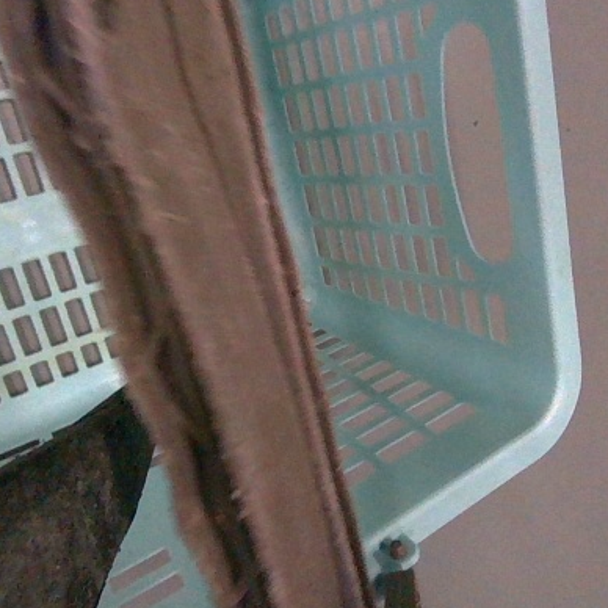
how far from the handle at (162,201) are the gripper tips right now
Reply in plain English. Answer: The gap is 5.5 cm.
